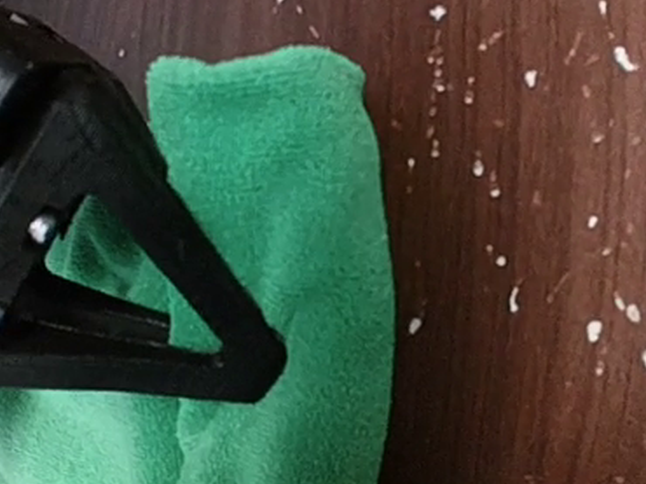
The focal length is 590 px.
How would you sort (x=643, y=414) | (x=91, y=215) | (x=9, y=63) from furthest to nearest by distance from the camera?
(x=91, y=215) > (x=643, y=414) > (x=9, y=63)

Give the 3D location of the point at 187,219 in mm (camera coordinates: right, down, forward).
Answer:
(-25, -4, 107)

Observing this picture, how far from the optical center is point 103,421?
6.57 inches

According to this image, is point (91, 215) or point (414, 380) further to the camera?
point (91, 215)

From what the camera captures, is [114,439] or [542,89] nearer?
[542,89]

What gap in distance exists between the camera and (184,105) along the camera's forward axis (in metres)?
0.112

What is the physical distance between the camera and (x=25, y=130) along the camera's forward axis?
86 millimetres

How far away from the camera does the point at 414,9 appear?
135 mm

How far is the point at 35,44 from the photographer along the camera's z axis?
0.081m

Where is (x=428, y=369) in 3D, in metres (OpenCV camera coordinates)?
(0.024, 0.029, 0.129)

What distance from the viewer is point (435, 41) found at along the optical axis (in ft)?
0.434

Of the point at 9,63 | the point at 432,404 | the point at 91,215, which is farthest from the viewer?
the point at 91,215

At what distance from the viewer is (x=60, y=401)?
0.171m

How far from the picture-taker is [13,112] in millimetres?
78

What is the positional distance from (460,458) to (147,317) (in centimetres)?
8.0

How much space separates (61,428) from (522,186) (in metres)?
0.154

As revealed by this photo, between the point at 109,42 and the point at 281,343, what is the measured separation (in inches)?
5.60

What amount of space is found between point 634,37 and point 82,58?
112mm

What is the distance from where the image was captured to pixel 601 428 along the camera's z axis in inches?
4.23

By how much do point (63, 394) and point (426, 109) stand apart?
13.8cm

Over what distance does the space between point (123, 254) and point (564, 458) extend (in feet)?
0.399

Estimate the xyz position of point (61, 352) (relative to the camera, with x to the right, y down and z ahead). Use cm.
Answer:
(-5.2, 2.2, 10.8)

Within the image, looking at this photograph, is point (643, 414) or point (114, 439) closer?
point (643, 414)
